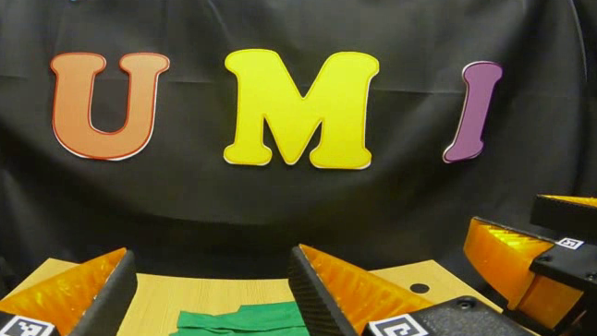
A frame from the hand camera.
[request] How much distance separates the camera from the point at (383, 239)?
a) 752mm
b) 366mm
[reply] a
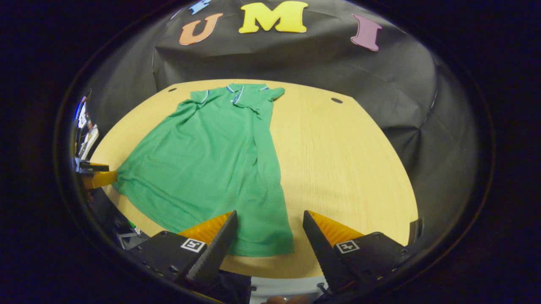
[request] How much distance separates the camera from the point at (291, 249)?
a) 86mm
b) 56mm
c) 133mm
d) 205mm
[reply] c
